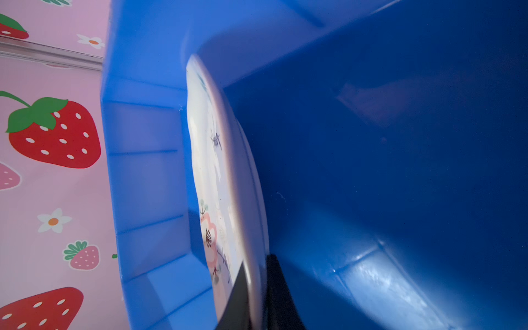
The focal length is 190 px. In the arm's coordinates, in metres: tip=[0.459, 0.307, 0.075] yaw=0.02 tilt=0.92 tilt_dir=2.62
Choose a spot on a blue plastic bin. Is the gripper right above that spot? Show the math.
Blue plastic bin: at (376, 94)
Spot straight below the gripper: (312, 237)
Gap right in the picture: about 0.039 m
Gap up in the picture: about 0.080 m
Picture right, in the arm's axes = (cos(yaw), sin(yaw)) = (cos(0.02), sin(0.02)) = (1.000, 0.020)
Picture up, in the arm's axes = (-sin(yaw), cos(yaw)) = (-0.020, 1.000)
Move = gap right * picture right + gap up * picture up = 0.039 * (1.000, 0.020) + 0.080 * (-0.020, 1.000) = (0.037, 0.081) m
New position = tip + move = (0.459, 0.307) + (0.037, 0.081) = (0.496, 0.388) m
Distance to move = sqrt(0.037^2 + 0.081^2) = 0.089 m
Lined up (within 0.02 m)? 0.089 >= 0.02, so no
